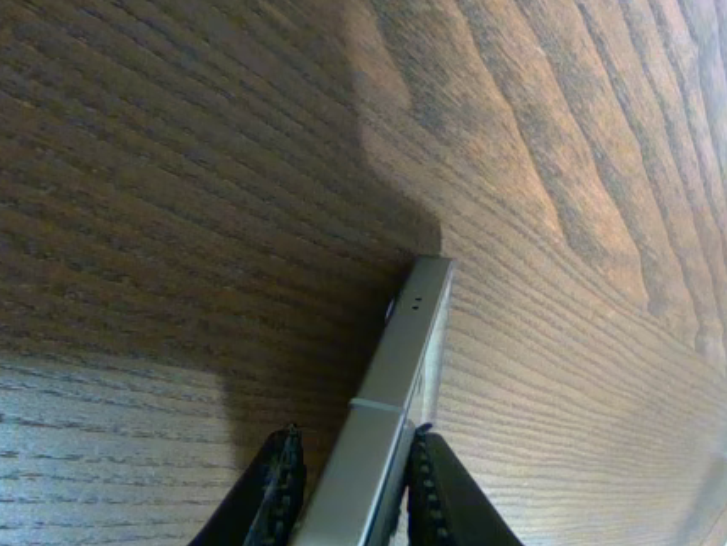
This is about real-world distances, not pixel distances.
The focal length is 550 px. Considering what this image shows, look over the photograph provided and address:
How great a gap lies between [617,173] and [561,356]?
2.54 inches

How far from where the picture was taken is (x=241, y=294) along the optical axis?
0.10 meters

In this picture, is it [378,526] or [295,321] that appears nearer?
[378,526]

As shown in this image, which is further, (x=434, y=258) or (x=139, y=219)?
(x=434, y=258)

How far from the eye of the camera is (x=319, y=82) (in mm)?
91

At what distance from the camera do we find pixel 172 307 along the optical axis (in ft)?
0.30

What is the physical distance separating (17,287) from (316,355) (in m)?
0.06

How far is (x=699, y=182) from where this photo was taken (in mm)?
201

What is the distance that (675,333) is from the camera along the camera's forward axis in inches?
9.90

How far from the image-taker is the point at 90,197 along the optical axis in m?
0.08

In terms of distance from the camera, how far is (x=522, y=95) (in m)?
0.12

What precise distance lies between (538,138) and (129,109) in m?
0.09

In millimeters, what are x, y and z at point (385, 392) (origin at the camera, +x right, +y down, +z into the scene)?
(4, 20, 91)

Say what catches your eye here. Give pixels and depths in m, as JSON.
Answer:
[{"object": "phone", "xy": [395, 345], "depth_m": 0.101}, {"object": "wooden table", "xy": [82, 167], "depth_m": 0.075}]

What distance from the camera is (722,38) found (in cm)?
16.8

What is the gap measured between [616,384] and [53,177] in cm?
22.5

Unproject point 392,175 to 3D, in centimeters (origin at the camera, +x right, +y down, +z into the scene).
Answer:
(0.6, -1.9, 10.9)

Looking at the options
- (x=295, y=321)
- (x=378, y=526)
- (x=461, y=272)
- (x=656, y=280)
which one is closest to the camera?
(x=378, y=526)
